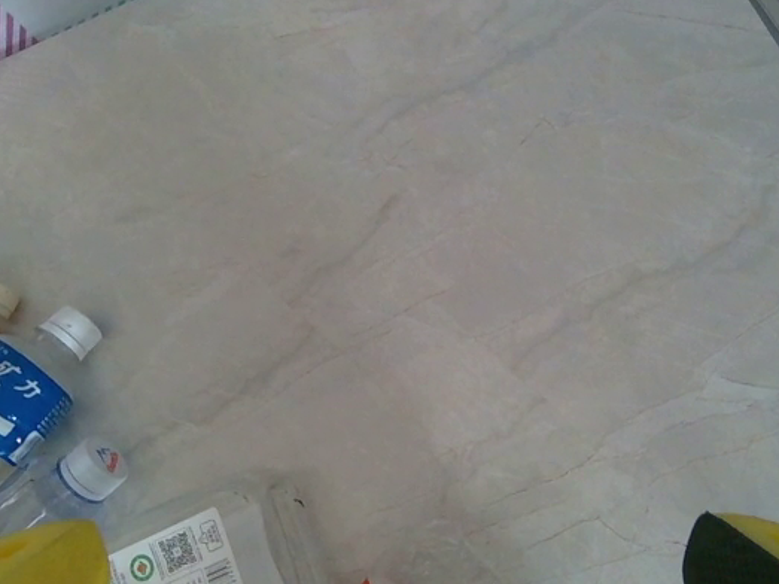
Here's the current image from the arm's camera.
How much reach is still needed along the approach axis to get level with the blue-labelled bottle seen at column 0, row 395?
Roughly 194 millimeters ahead of the tips.
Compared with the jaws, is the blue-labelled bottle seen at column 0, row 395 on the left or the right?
The blue-labelled bottle seen at column 0, row 395? left.
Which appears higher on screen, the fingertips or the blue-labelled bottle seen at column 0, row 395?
In the photo, the blue-labelled bottle seen at column 0, row 395 appears higher than the fingertips.
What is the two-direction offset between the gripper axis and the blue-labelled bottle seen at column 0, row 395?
Shift 209 millimeters to the left and 98 millimeters down.
